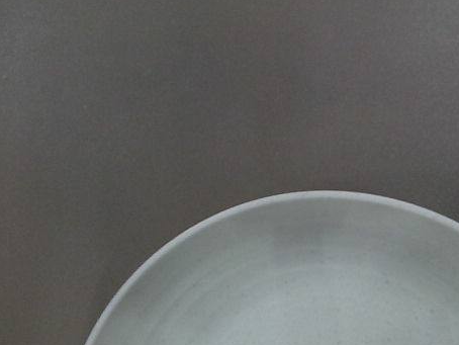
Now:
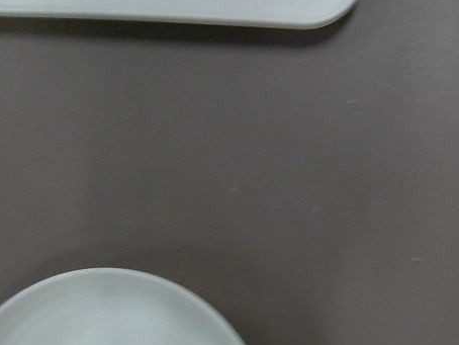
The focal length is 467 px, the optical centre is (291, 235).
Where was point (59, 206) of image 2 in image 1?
[196, 120]
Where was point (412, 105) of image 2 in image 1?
out of view
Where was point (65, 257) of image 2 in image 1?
[206, 190]
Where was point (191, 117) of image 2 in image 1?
out of view
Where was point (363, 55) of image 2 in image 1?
out of view
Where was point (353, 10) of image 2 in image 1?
out of view
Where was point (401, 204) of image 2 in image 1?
out of view
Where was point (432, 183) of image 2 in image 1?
out of view
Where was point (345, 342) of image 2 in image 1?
out of view
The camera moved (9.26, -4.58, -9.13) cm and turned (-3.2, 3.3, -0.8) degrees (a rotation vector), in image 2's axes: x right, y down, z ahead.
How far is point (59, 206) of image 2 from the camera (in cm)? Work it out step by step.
Same point in image 1: (196, 120)
Lens distortion: small
Corrected for the turn = (196, 120) rotated by (3.2, -3.3, 0.8) degrees = (168, 89)
Parallax in y = 89 - 206 = -117 px
Pixels from centre = 89 - 235 = -146 px
Depth = (focal length * move down - pixels from centre * move ahead) / parallax = (467 * (-4.58) - (-146) * (-9.13)) / (-117) = (-2138.86 - 1332.98) / (-117) = -3471.84 / (-117) = 29.7 cm
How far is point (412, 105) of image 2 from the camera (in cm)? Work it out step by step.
Same point in image 1: out of view, so can't triangulate
Depth by eye ~ 27.6 cm
